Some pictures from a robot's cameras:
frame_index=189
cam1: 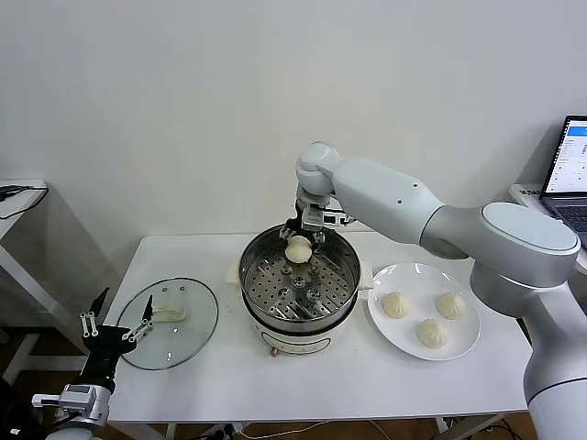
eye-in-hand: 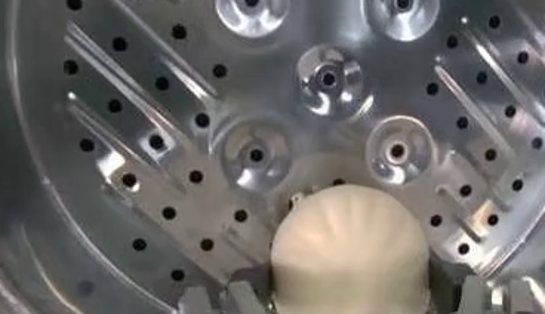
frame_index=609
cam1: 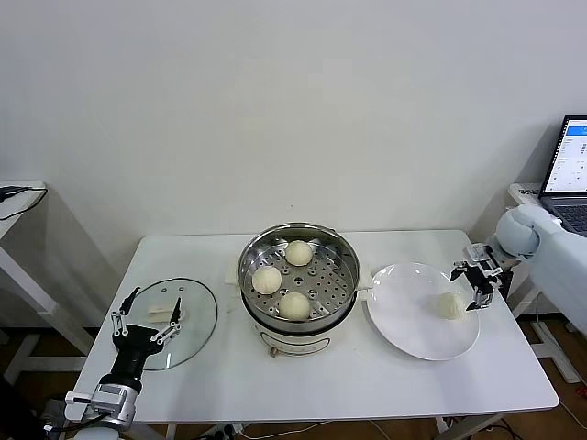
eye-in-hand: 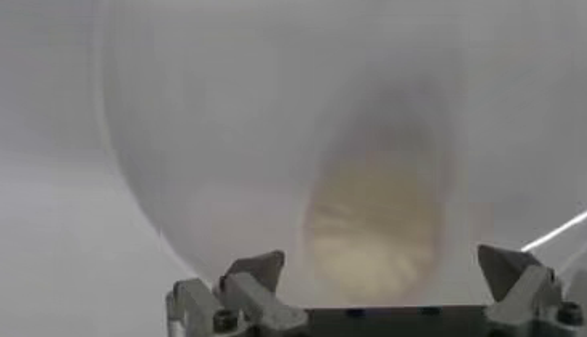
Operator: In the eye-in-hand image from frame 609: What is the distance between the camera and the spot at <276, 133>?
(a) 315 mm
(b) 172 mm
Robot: a
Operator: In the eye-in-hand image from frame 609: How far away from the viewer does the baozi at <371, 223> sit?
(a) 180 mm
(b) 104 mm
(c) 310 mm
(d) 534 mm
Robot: c
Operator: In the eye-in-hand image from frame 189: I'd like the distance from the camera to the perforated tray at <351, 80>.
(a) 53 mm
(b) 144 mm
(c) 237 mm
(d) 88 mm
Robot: c
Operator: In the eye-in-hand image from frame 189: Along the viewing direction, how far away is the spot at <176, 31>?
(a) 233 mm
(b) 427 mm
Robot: a
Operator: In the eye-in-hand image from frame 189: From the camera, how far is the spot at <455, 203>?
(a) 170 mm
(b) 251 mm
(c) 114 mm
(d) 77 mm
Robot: b
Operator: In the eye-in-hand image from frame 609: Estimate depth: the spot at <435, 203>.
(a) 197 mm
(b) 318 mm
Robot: b
